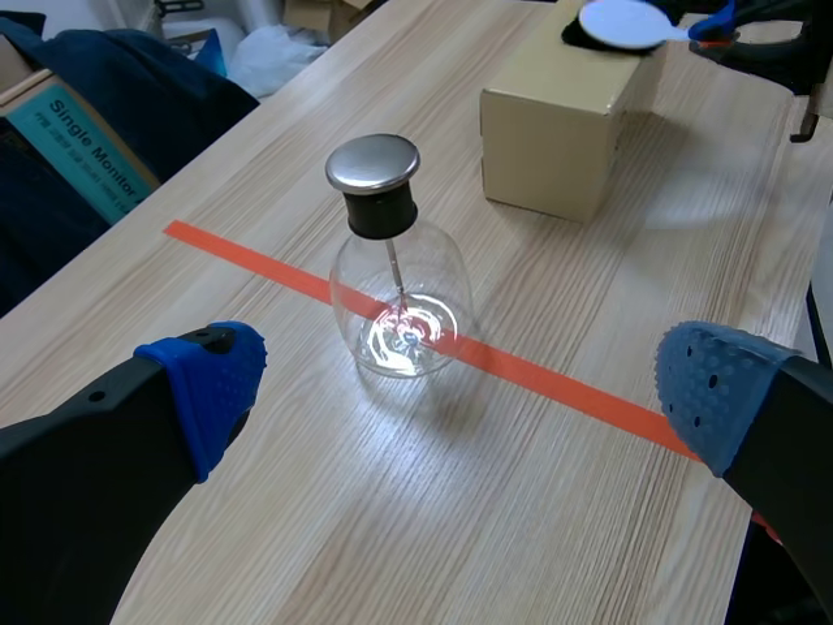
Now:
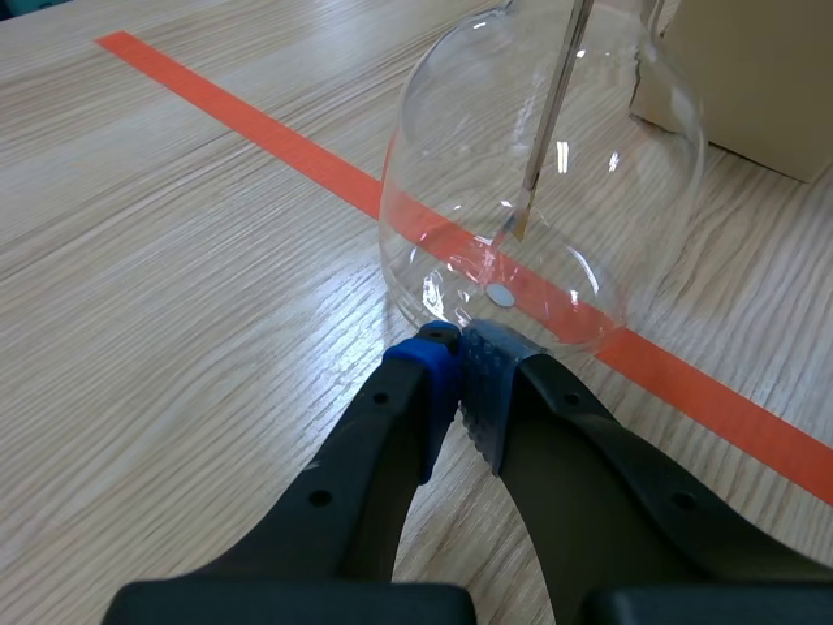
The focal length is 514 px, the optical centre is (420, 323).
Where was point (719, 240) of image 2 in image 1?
[530, 275]
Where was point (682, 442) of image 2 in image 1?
[501, 392]
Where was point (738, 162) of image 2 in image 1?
[547, 219]
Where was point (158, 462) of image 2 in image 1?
[266, 454]
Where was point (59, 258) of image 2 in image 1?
hidden
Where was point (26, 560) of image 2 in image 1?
[226, 502]
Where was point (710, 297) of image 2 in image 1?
[521, 312]
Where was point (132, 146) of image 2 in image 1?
[205, 298]
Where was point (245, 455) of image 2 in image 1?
[302, 442]
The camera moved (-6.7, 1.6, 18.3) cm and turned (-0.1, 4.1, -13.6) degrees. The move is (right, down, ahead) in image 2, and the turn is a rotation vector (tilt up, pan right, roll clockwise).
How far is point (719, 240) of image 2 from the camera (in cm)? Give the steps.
Same point in image 1: (530, 275)
Lens distortion: small
Corrected for the turn = (530, 275) rotated by (0.1, -4.1, 13.6) degrees = (501, 297)
Disparity in x = 501 - 719 = -218 px
Pixels from centre = 501 - 420 = 81 px
Depth = (focal length * move right - pixels from centre * move ahead) / disparity = (514 * (-6.7) - 81 * 18.3) / (-218) = (-3443.8 - 1482.3) / (-218) = -4926.1 / (-218) = 22.6 cm
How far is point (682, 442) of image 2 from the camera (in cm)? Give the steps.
Same point in image 1: (501, 392)
Lens distortion: small
Corrected for the turn = (501, 392) rotated by (0.1, -4.1, 13.6) degrees = (446, 403)
Disparity in x = 446 - 682 = -236 px
Pixels from centre = 446 - 420 = 26 px
Depth = (focal length * move right - pixels from centre * move ahead) / disparity = (514 * (-6.7) - 26 * 18.3) / (-236) = (-3443.8 - 475.8) / (-236) = -3919.6 / (-236) = 16.6 cm
